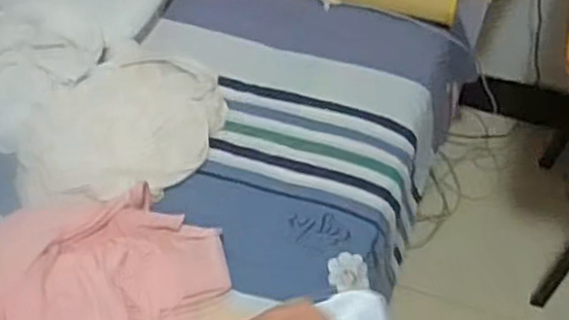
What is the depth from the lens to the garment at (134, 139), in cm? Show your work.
Opposite edges: (24, 128), (222, 128)
True size across the view ~ 33.9 cm
Size in pixels = 222 - 24 = 198 px
Focal length ~ 720 px
Distance from the camera = focal length * true size / size in pixels = 720 * 33.9 / 198 = 123.3 cm
